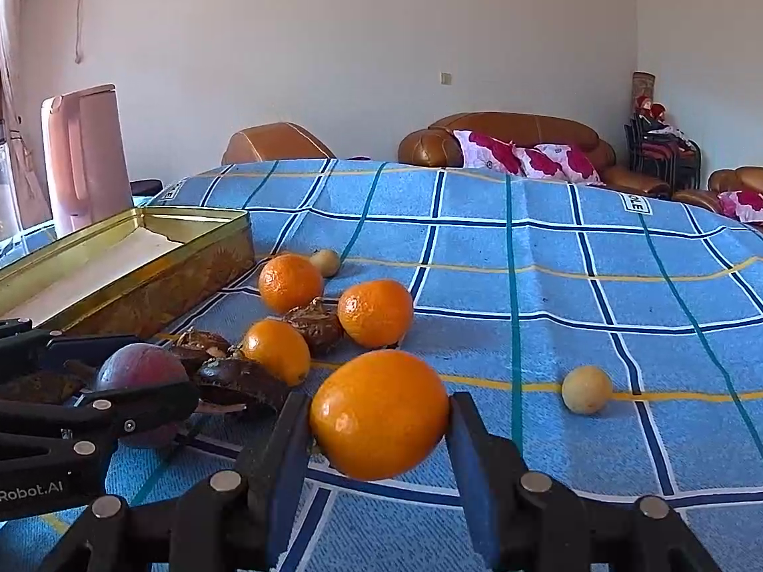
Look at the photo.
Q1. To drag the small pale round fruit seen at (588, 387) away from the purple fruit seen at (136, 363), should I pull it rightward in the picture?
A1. yes

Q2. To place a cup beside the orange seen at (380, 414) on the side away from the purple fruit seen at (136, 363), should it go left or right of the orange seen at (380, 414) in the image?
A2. right

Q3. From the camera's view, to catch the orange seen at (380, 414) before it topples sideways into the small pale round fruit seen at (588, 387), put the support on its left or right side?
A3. right

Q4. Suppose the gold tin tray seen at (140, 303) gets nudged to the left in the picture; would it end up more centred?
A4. no

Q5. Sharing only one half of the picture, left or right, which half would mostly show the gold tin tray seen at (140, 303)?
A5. left

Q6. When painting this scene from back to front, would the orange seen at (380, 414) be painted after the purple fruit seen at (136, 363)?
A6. yes

